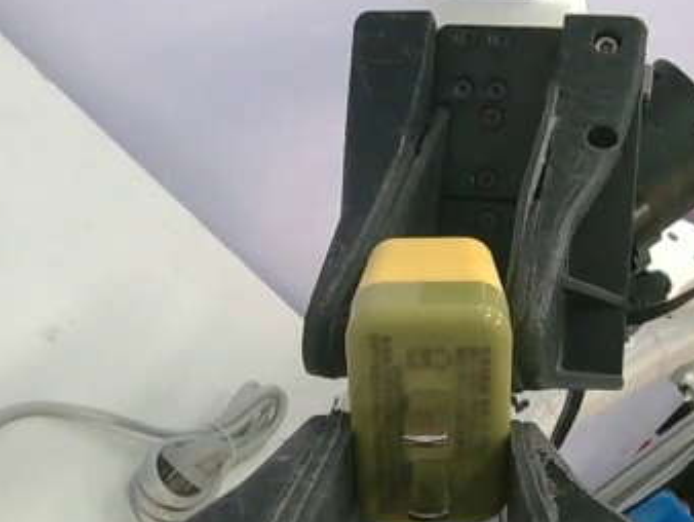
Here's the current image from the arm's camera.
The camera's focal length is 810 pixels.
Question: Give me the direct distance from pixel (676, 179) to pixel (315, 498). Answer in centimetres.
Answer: 22.6

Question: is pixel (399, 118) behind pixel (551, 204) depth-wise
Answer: Yes.

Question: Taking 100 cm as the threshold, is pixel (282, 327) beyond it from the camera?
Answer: No.

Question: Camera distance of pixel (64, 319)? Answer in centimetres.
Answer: 56.9

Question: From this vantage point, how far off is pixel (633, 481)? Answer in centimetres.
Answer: 81.7

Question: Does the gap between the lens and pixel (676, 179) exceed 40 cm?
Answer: No.

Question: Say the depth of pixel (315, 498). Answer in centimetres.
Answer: 10.0

